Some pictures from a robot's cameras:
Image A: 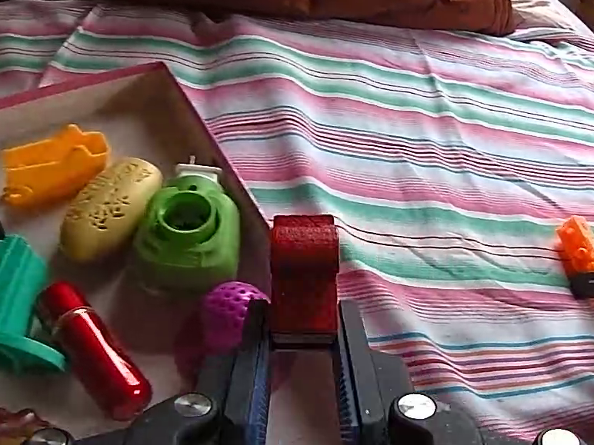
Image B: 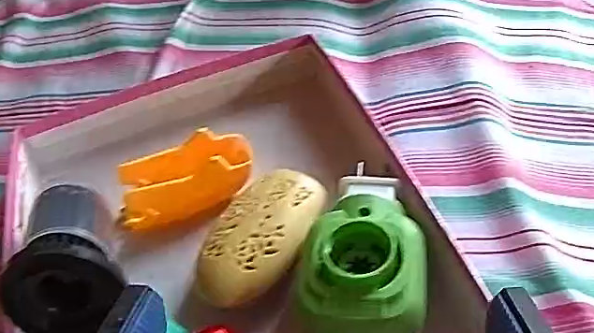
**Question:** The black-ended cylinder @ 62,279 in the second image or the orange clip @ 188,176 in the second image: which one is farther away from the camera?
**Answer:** The orange clip

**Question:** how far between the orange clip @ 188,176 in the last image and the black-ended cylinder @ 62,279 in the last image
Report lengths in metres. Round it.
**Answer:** 0.08 m

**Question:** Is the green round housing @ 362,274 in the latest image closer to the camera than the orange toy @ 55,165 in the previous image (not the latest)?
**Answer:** Yes

